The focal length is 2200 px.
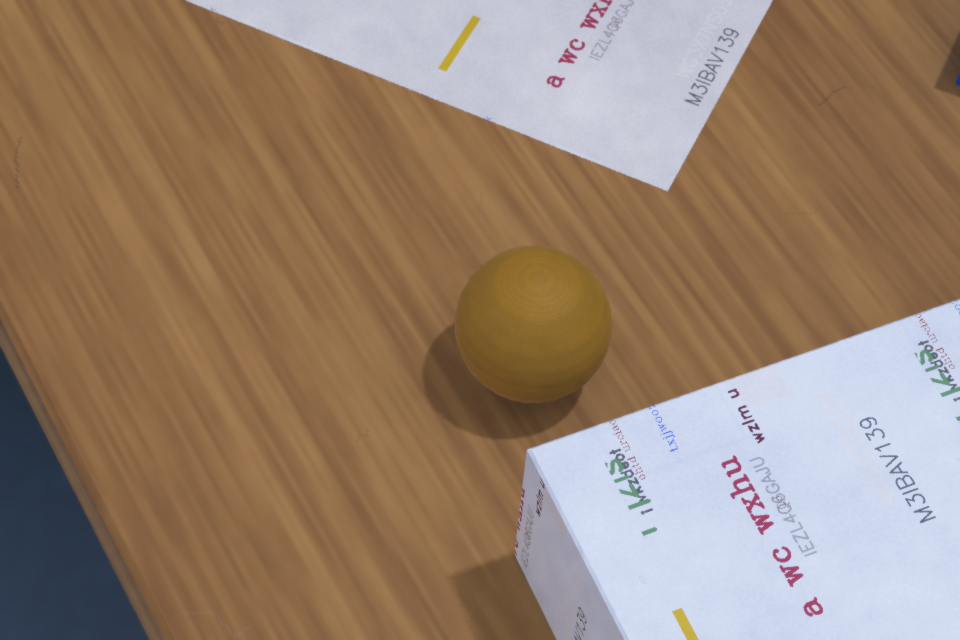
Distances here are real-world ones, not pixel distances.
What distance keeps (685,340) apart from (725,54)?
0.11 m

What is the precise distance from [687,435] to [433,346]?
10.3 centimetres

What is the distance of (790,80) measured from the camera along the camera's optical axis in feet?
2.24

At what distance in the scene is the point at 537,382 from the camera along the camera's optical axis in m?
0.58

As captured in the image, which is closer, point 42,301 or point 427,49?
point 42,301

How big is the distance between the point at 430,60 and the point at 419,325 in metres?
0.10

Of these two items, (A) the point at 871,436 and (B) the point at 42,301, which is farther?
(B) the point at 42,301

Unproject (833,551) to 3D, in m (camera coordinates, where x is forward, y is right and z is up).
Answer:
(0.525, 0.084, -0.055)

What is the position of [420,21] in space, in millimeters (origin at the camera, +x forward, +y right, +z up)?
(689, -19, 93)

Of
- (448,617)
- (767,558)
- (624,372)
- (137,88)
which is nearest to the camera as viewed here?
(767,558)

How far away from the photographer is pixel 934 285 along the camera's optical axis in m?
0.64

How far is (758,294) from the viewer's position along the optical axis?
63.5 cm

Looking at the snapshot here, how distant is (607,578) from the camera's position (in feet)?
1.70

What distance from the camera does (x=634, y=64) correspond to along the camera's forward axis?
683 mm

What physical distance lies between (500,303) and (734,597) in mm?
109

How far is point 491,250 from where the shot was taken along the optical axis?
640mm

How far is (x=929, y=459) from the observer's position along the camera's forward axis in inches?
21.30
